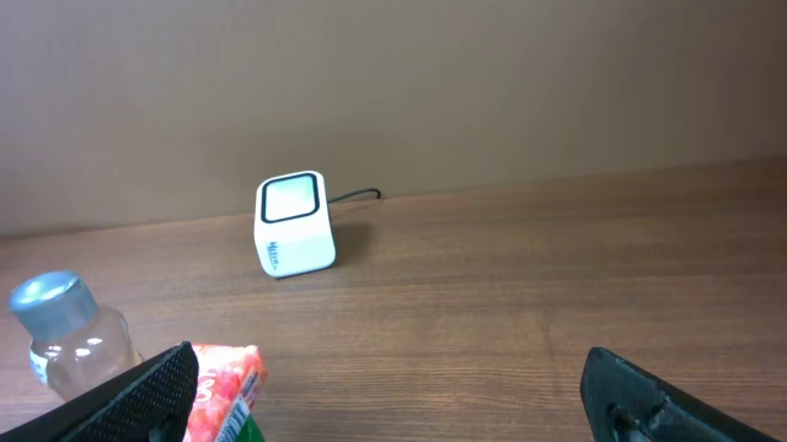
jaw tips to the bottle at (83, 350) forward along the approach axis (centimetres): 8.7
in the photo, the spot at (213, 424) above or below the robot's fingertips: below
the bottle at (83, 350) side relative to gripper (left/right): left
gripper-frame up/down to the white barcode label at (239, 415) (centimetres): down: 9.5
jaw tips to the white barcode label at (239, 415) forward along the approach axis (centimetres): 6.3
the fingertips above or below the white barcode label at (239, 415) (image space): above
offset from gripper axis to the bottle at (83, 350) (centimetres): left: 16.2; down: 7.8
